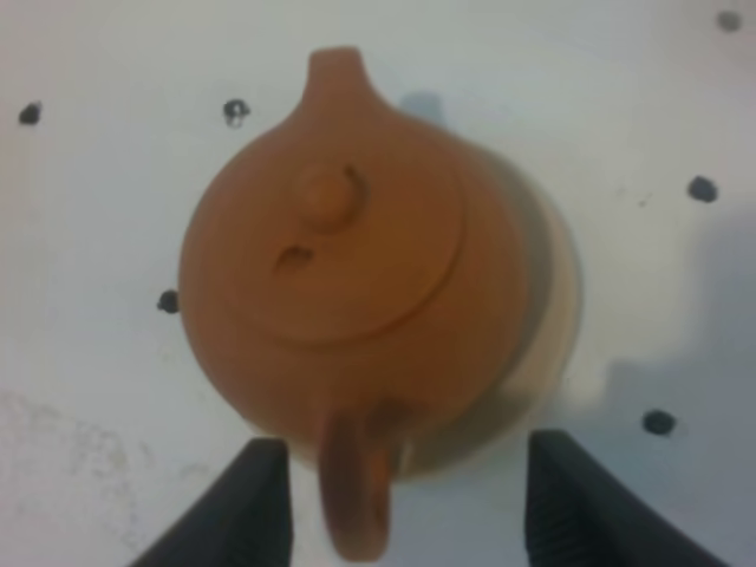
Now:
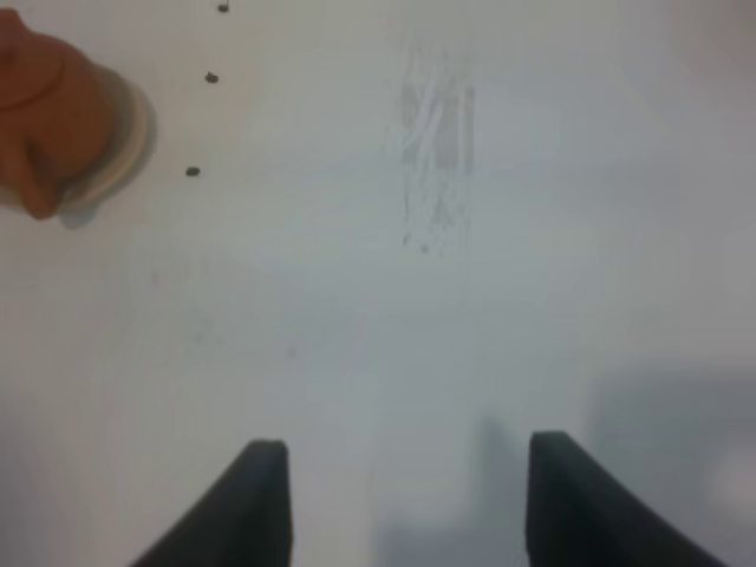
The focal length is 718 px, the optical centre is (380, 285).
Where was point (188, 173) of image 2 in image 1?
[653, 427]
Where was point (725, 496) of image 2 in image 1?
on the gripper
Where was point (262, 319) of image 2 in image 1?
out of view
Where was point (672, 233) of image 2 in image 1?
out of view
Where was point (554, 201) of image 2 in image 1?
out of view
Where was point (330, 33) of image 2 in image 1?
out of view
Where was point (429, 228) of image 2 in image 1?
out of view
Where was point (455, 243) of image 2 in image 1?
out of view
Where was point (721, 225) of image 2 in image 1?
out of view
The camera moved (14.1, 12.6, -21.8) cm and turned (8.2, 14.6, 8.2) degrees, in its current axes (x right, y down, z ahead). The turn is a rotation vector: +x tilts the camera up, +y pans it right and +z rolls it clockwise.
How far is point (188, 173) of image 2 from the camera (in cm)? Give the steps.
Match in image 1: (653, 427)
Lens distortion: small
Corrected for the turn = (653, 427) rotated by (-8.2, -14.6, -8.2) degrees = (488, 498)
Parallax in y = 498 − 173 = 325 px
Pixels from centre = 498 − 285 = 213 px
Depth = (focal length × move down − pixels from centre × move ahead) ÷ parallax = (718 × 12.6 − 213 × (-21.8)) ÷ 325 = (9046.8 − (-4643.4)) ÷ 325 = 13690.2 ÷ 325 = 42.1 cm
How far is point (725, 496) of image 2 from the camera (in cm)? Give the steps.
Match in image 1: it moves with the camera, so can't triangulate
Depth by eye ≈ 9.2 cm
